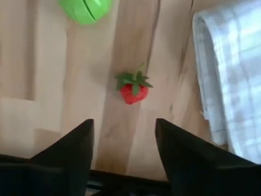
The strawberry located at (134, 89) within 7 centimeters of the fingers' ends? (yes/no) No.
